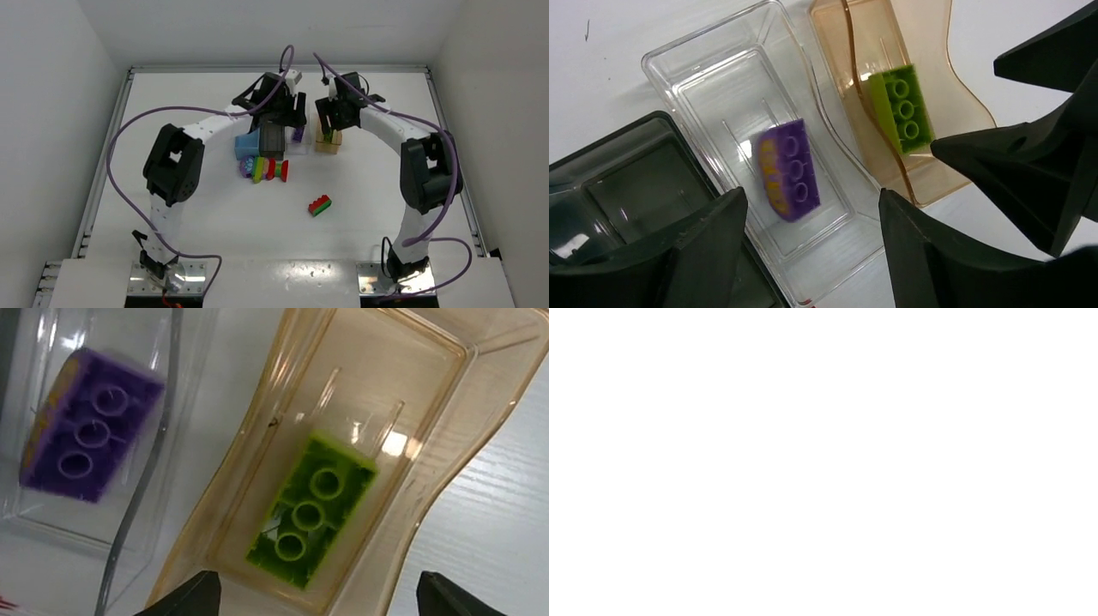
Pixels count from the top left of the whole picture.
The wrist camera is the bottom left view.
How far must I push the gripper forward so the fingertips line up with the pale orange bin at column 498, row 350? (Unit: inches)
3.0 inches
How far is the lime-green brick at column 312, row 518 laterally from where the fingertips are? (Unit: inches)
left: 0.1 inches
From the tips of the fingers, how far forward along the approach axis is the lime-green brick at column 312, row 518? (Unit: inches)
1.9 inches
